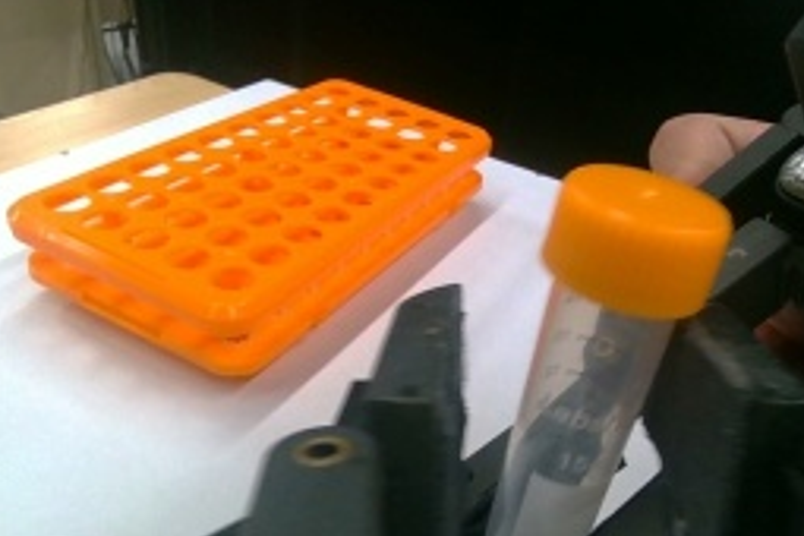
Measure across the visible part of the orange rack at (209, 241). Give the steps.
Real size ≈ 23.2 cm
Edges: (85, 304), (485, 151)
Size in the image = √((485 − 85)² + (304 − 151)²) = 428 px
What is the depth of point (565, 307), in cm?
9.0
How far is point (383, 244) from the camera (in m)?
0.35
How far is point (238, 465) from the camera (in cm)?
26.1
